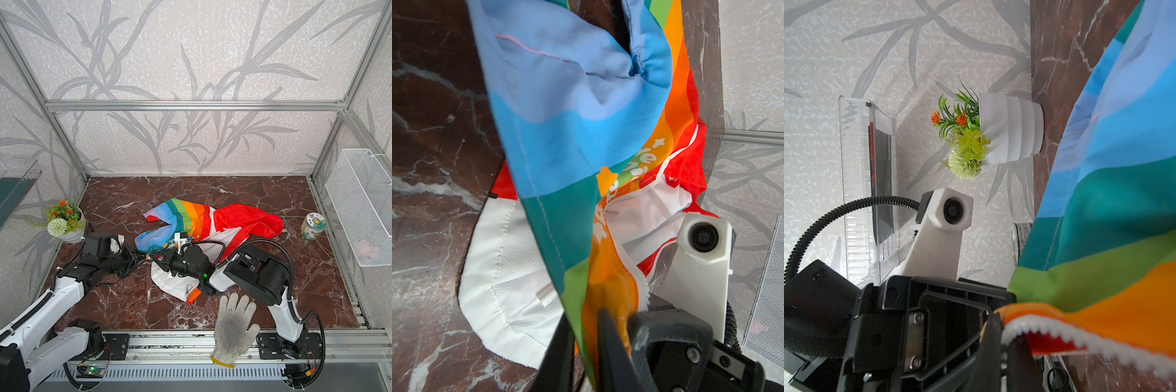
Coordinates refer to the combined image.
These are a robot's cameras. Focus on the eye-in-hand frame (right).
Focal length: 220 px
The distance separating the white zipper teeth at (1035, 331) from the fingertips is 2 centimeters.
